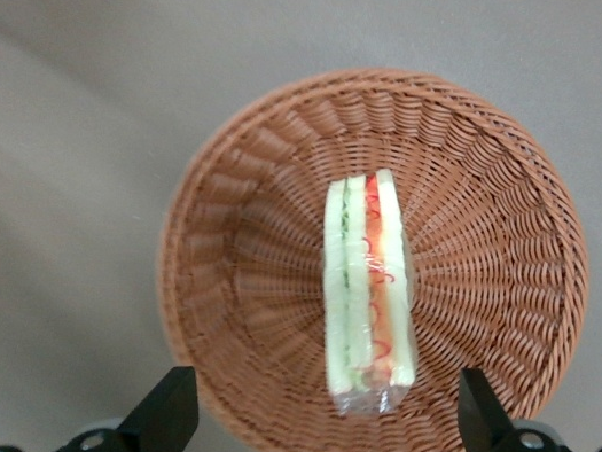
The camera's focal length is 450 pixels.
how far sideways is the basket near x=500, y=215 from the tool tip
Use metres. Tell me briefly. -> Close to 0.116 m right.
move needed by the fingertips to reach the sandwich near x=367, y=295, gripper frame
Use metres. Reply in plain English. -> 0.014 m right, 0.003 m up and 0.087 m forward, relative to the hand.
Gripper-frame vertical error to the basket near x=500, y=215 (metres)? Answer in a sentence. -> That's 0.036 m up, gripper frame.
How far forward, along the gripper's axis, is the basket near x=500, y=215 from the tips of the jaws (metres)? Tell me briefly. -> 0.181 m or so.
